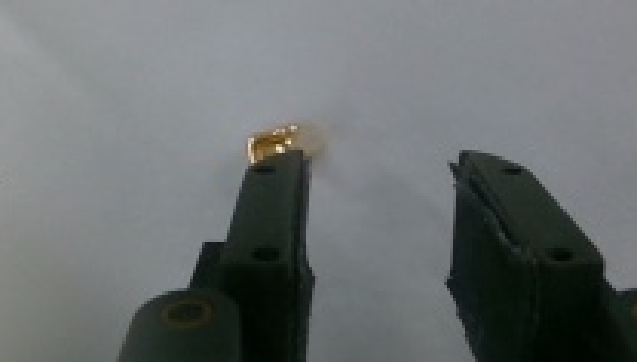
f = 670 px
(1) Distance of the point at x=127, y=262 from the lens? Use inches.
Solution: Roughly 5.6 inches from the viewpoint.
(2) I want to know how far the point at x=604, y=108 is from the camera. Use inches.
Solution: Approximately 5.3 inches.
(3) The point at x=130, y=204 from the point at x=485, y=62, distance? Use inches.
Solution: About 3.2 inches, straight-line.
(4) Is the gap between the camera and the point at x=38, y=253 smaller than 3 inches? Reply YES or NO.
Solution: NO
